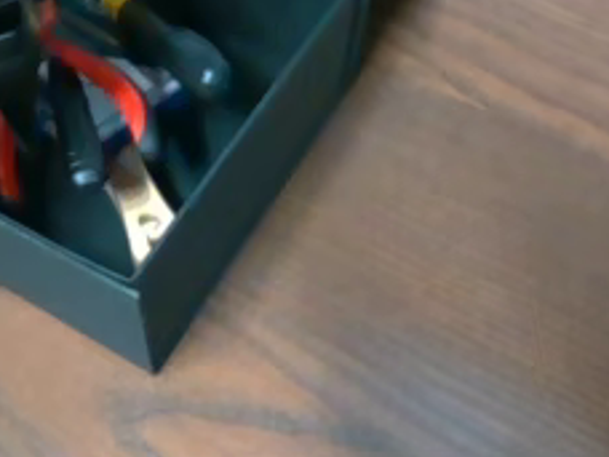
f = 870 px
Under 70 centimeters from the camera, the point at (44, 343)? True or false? True.
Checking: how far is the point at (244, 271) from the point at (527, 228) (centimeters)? Roughly 13.2 centimeters.
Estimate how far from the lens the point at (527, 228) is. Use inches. Roughly 16.4 inches.
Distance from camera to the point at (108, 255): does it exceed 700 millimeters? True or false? False.
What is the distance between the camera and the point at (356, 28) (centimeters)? Roughly 40.9 centimeters.
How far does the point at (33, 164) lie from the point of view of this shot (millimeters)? Roughly 391 millimeters.
